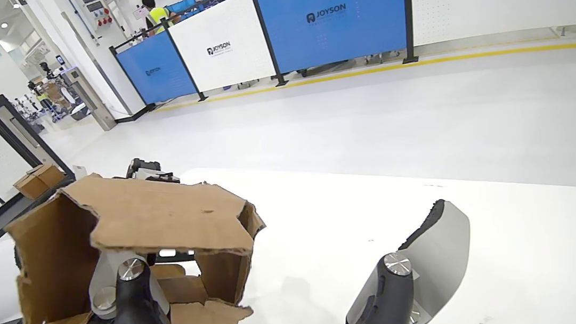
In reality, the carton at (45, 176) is 12.1 centimetres wide.
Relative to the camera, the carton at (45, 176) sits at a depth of 116.0 centimetres.
